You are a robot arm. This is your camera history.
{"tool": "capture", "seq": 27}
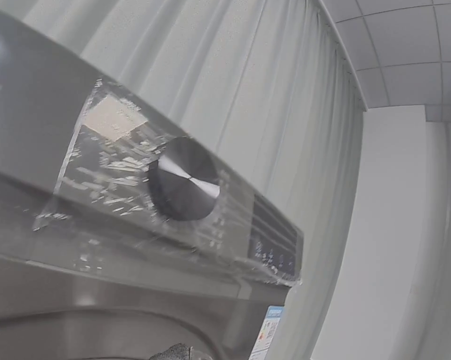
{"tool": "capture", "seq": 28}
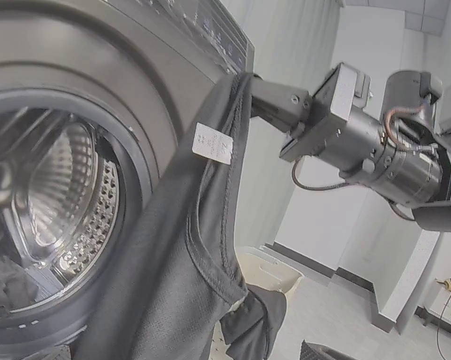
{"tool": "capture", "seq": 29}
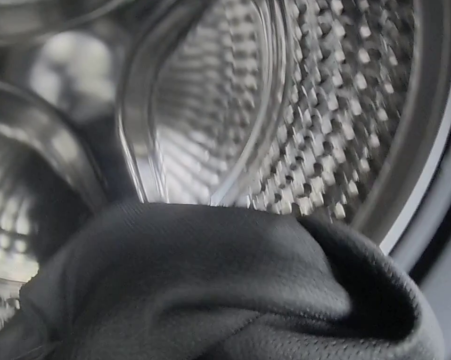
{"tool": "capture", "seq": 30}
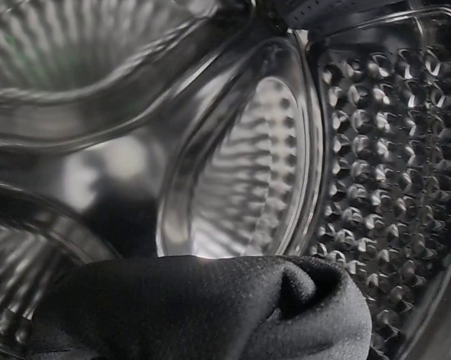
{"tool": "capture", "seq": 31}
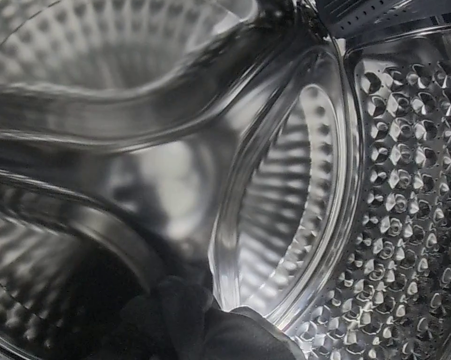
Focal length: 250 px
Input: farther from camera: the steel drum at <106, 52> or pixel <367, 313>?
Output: Pixel <367, 313>.
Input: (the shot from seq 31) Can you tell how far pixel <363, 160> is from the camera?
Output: Around 1 foot.
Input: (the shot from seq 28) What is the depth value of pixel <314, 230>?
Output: Around 8 feet.
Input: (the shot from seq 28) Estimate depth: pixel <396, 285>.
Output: Around 5 feet.
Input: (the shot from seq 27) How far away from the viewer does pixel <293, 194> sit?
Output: Around 5 feet.
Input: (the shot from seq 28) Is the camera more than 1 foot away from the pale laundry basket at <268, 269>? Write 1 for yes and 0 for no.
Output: 1
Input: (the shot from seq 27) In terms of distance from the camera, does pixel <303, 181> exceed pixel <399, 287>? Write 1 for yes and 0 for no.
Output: 0
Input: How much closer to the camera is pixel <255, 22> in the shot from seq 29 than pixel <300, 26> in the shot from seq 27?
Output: 4 feet.
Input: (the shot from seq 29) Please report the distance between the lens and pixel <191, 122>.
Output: Around 1 foot.
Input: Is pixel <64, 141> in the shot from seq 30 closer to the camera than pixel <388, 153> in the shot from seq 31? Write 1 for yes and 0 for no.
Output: 1
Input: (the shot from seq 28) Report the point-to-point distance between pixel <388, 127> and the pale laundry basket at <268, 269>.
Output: Around 3 feet.
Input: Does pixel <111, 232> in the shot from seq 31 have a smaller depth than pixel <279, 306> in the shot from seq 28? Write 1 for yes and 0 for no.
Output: 1
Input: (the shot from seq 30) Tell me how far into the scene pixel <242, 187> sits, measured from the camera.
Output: Around 1 foot.
